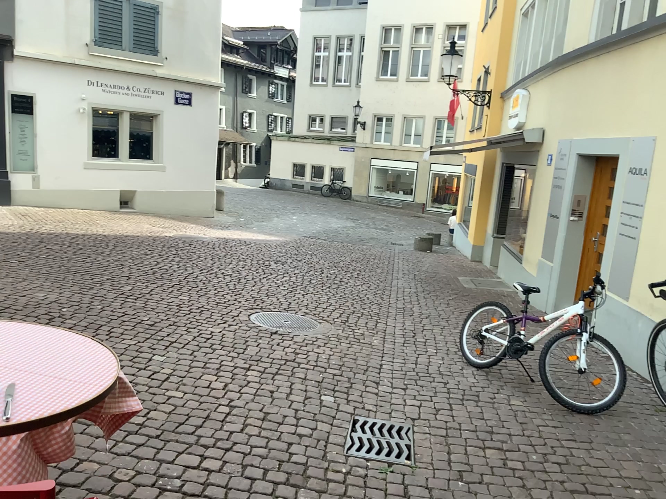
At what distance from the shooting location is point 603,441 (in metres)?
3.42

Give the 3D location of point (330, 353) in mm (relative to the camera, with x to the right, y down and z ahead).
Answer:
(24, 880, 4699)

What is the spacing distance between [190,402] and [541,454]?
6.81 ft

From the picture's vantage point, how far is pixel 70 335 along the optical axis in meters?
1.84

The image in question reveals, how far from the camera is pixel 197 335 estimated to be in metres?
4.64

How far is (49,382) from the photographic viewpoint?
5.02 ft

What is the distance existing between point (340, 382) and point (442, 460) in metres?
1.19

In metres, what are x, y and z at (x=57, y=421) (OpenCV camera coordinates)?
(-0.68, 0.43, 1.40)

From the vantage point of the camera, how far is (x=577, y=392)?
4129mm

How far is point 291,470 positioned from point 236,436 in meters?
0.42

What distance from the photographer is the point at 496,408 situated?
3869 millimetres

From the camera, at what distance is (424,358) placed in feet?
16.0

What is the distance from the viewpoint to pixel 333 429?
330cm

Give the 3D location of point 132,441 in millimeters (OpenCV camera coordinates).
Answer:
(-976, 963, 2777)

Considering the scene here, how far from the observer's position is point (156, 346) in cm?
426
